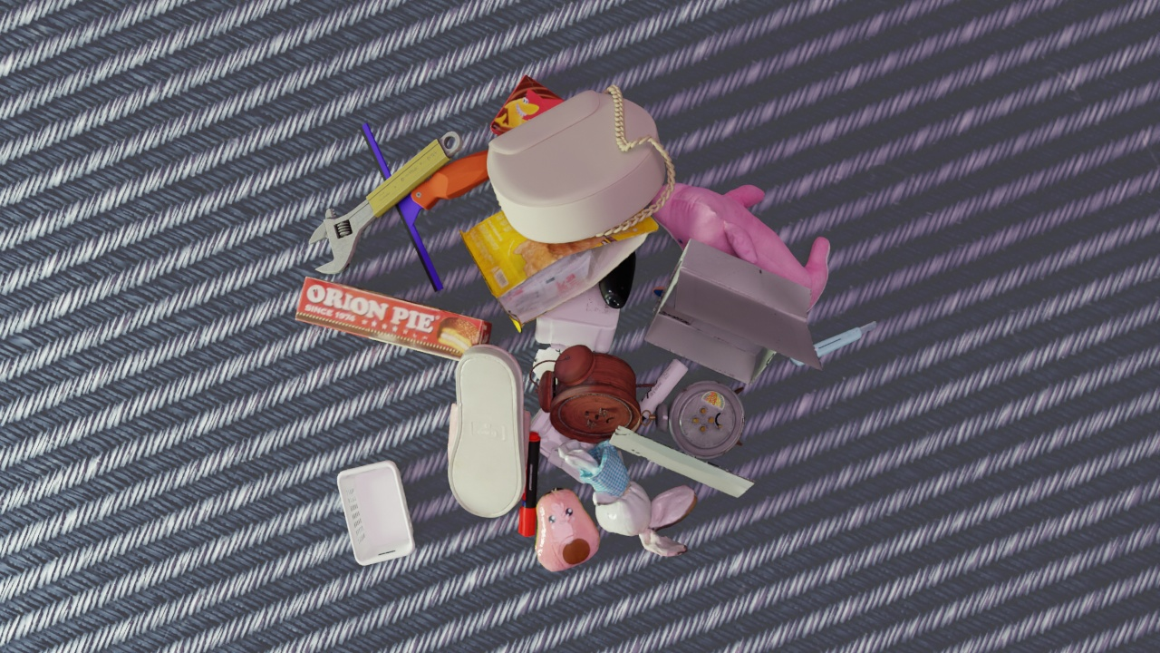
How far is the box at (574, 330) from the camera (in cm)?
112.2
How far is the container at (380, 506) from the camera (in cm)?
112.7
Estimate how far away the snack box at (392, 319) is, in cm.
109.6
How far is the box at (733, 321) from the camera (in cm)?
96.4
